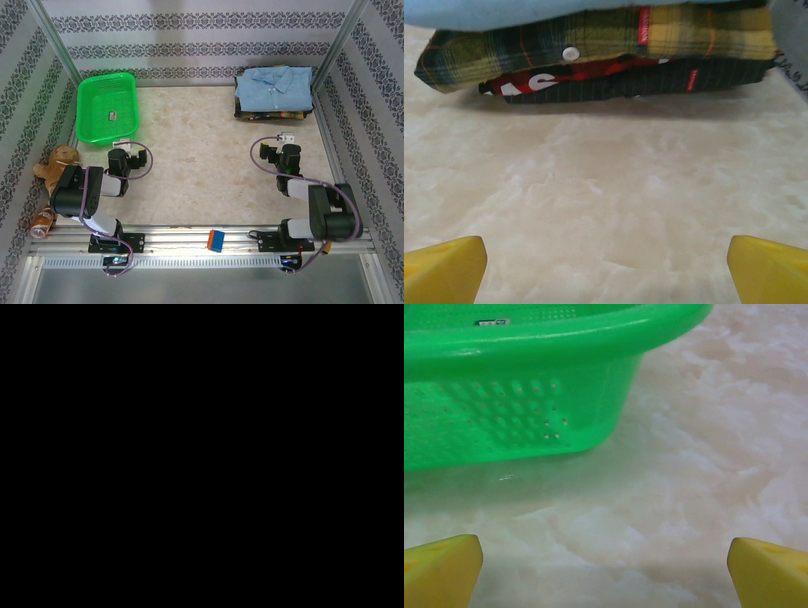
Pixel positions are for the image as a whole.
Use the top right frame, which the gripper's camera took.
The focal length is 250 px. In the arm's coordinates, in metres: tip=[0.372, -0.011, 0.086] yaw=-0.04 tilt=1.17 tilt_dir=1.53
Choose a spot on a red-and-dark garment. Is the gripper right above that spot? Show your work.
Red-and-dark garment: pixel (587, 69)
Where the gripper would land: (607, 294)
Gap right in the image ~ -0.018 m
Gap up in the image ~ 0.180 m
Image right, in the arm's axes = (cos(yaw), sin(yaw)) = (cos(-0.04), sin(-0.04)) = (0.999, -0.040)
Image up, in the arm's axes = (-sin(yaw), cos(yaw)) = (0.040, 0.999)
Move = gap right * image right + gap up * image up = -0.018 * (0.999, -0.040) + 0.180 * (0.040, 0.999) = (-0.011, 0.181) m
New position = tip + move = (0.372, -0.011) + (-0.011, 0.181) = (0.361, 0.170) m
Length of the move = sqrt((-0.011)**2 + 0.181**2) = 0.181 m
Lined up (within 0.02 m)? 0.181 >= 0.02, so no
